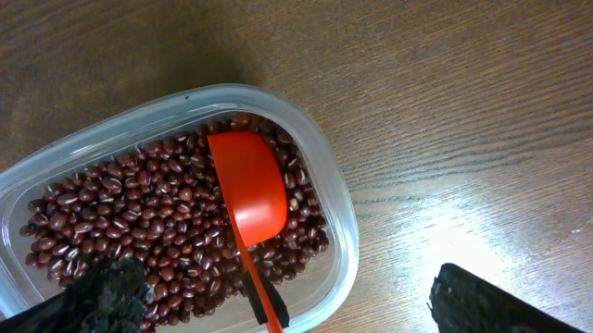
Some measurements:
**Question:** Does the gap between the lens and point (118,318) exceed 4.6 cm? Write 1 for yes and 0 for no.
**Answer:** 1

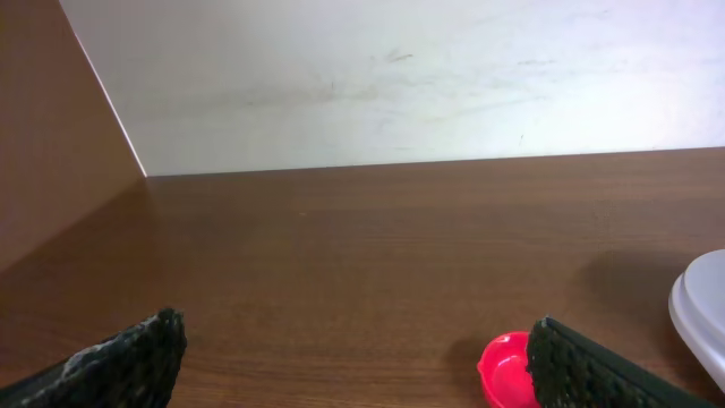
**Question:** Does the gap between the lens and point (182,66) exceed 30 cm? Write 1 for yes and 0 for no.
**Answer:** 1

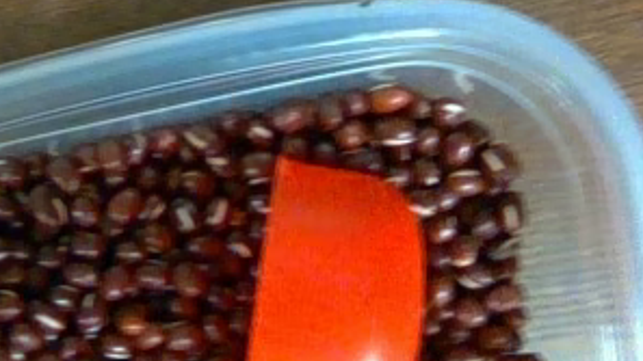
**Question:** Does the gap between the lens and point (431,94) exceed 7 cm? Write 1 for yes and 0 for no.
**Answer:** 1

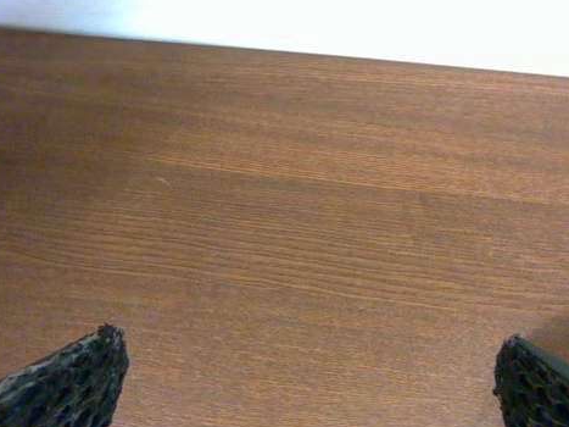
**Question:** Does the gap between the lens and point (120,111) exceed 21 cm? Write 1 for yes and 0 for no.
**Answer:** 1

